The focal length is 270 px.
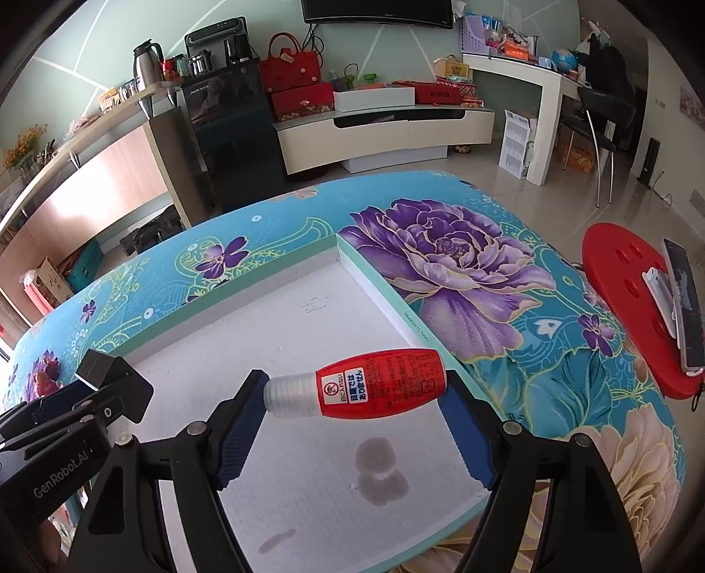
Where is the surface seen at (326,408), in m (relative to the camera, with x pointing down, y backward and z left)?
(0.041, -0.100, 0.010)

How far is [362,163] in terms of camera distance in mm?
1298

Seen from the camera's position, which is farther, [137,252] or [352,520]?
[137,252]

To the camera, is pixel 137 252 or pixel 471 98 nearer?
pixel 137 252

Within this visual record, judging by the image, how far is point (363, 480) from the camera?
13.7cm

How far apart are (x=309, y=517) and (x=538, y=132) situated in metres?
1.741

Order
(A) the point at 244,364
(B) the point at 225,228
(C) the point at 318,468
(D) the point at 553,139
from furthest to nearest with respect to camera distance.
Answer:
1. (D) the point at 553,139
2. (B) the point at 225,228
3. (A) the point at 244,364
4. (C) the point at 318,468

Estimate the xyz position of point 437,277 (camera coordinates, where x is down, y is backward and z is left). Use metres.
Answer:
(-0.022, -0.230, -0.076)

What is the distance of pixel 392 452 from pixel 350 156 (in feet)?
4.350

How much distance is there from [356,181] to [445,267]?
7.79 inches

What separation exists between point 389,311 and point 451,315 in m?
0.051

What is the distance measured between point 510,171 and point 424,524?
1768 millimetres

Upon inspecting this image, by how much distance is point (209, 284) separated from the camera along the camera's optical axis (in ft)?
0.850

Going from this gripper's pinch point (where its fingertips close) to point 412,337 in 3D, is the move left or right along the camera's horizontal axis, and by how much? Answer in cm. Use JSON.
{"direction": "right", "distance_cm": 4.2}

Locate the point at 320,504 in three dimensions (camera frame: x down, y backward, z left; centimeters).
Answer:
(12.1, -12.9, 1.8)

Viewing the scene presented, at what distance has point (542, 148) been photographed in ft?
3.450

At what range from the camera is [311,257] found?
0.242m

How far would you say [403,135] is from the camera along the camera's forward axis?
1188 millimetres

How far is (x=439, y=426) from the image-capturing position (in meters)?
0.153

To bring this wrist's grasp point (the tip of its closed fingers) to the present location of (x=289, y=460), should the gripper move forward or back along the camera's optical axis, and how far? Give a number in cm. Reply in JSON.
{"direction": "forward", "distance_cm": 1.9}

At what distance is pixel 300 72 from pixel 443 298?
1367 mm

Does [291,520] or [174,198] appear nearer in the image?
[291,520]

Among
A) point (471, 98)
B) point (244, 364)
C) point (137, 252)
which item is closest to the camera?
point (244, 364)

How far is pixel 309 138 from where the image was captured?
1051mm

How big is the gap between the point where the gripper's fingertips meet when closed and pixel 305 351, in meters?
0.079

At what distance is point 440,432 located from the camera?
0.493 feet

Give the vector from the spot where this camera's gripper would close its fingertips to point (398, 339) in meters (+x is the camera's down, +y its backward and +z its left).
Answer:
(-0.010, -0.069, -0.034)
